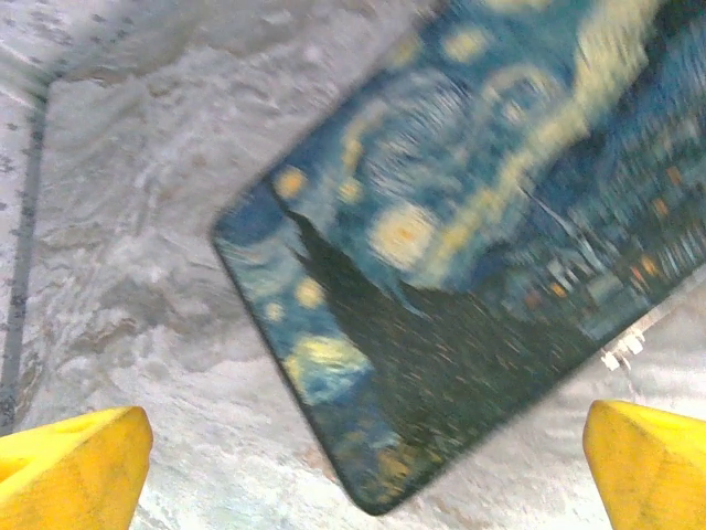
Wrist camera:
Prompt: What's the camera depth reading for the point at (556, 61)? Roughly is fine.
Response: 19 cm

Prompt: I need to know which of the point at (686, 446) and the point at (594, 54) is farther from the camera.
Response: the point at (594, 54)

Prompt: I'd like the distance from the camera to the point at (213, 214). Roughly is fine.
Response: 37 cm

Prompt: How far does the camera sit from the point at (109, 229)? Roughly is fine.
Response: 42 cm

